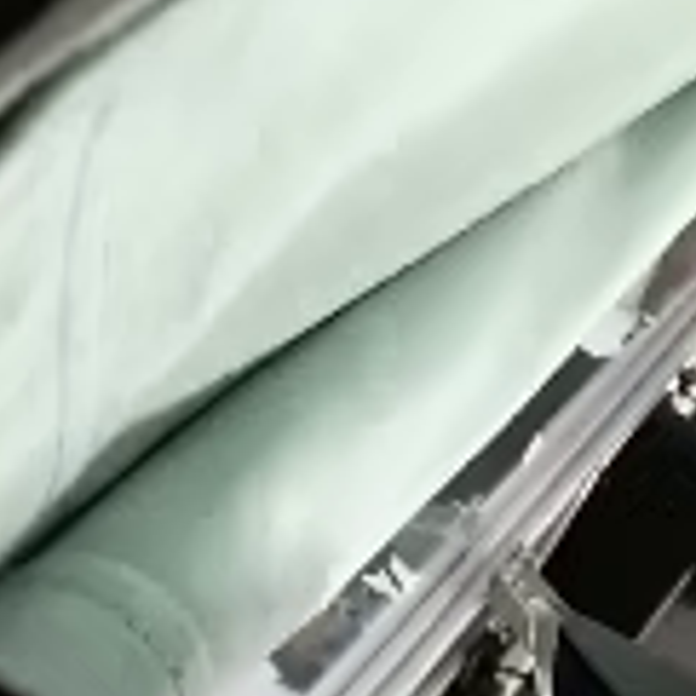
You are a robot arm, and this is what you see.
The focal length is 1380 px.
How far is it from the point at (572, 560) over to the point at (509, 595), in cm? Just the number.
17.5
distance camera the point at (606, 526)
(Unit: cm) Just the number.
81.3
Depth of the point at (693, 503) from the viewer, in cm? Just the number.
79.4
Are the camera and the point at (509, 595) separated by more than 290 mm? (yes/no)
Yes
